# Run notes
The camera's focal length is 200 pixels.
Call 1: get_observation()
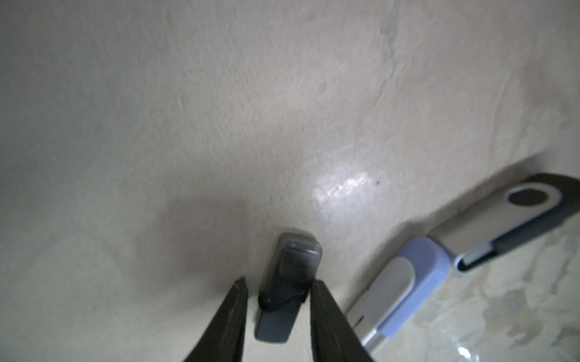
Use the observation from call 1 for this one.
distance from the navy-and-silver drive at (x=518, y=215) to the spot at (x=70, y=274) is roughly 0.175 m
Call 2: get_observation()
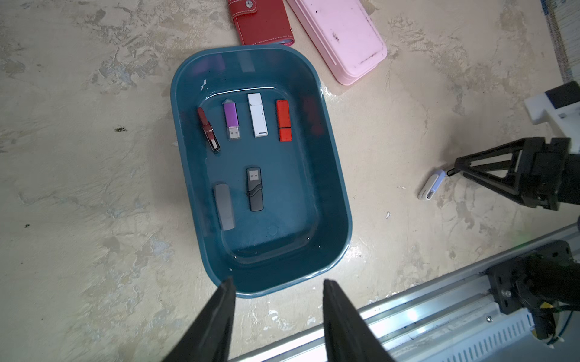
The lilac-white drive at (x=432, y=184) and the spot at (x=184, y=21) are 0.435 m apart.
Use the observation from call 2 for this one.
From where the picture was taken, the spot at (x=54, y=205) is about 0.225 m away.
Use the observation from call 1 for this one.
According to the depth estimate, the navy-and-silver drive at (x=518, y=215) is 0.077 m from the camera.
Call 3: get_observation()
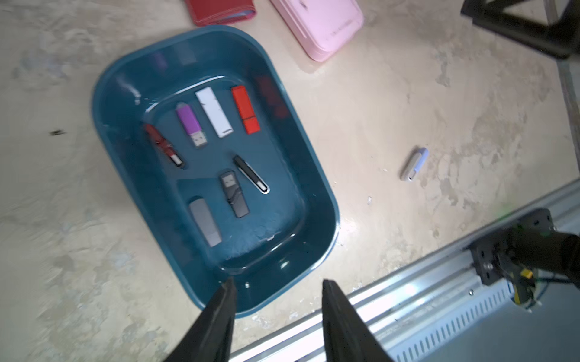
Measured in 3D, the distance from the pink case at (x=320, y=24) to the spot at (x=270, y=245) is 0.269 m.
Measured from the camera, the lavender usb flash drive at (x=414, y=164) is 0.309 m away.
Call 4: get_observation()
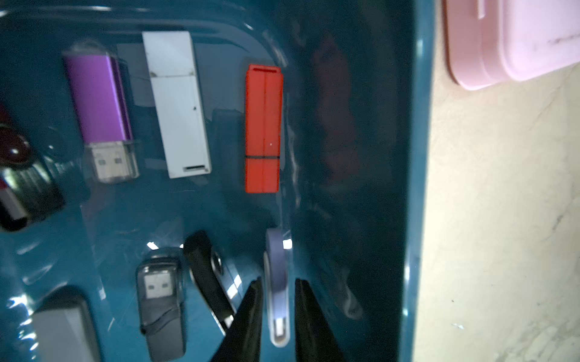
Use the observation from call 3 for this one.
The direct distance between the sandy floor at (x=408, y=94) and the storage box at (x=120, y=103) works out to 0.381 m.
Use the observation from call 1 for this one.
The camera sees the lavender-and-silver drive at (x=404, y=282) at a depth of 0.080 m.
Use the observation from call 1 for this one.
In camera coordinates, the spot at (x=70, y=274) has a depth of 0.081 m.
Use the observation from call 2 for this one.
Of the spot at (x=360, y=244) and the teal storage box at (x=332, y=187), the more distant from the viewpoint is the spot at (x=360, y=244).
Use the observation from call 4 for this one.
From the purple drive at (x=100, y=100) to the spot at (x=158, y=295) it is 0.086 m.
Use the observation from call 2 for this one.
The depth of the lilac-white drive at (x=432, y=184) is 0.327 m.
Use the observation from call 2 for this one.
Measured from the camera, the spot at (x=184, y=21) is 0.276 m away.
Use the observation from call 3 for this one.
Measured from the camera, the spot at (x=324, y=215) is 0.225 m away.
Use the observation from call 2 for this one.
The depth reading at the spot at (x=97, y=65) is 0.249 m.
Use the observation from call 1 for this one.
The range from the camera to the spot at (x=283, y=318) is 0.088 m.
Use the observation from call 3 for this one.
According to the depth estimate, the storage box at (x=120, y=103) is 0.187 m from the camera.
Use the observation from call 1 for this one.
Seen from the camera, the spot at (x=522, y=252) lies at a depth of 0.098 m.
